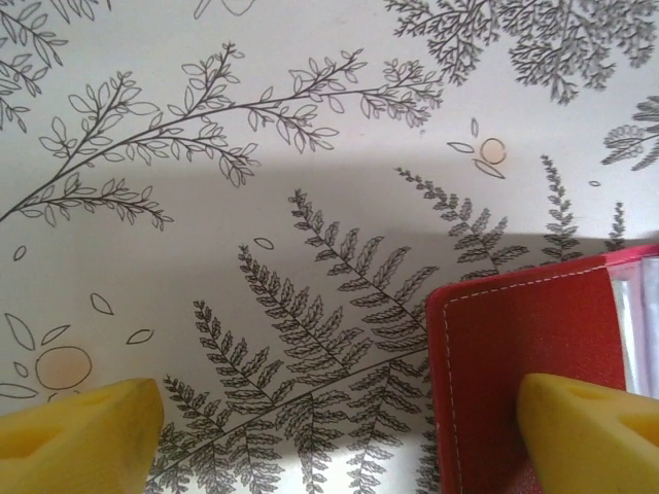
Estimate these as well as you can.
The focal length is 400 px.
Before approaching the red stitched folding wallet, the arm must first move 4.1 centimeters right and 0.9 centimeters up.
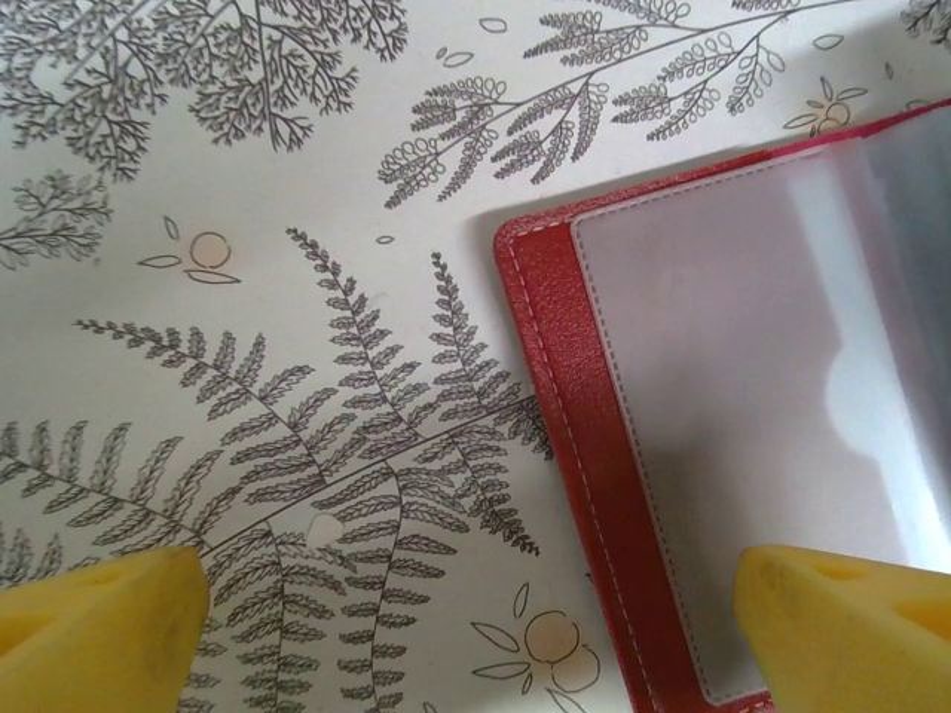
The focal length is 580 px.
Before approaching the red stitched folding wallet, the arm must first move 4.7 centimeters right and 2.9 centimeters up.
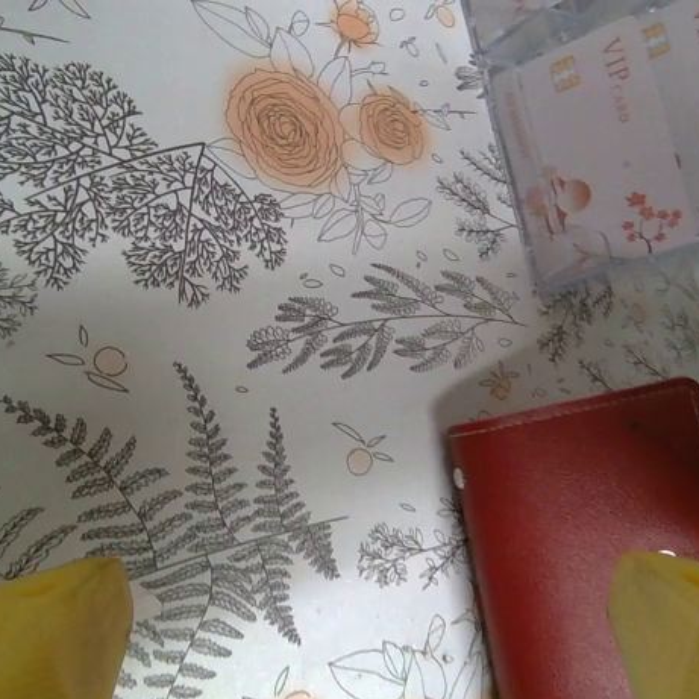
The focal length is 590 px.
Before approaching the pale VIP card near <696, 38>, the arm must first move 11.9 centimeters right and 8.6 centimeters up.
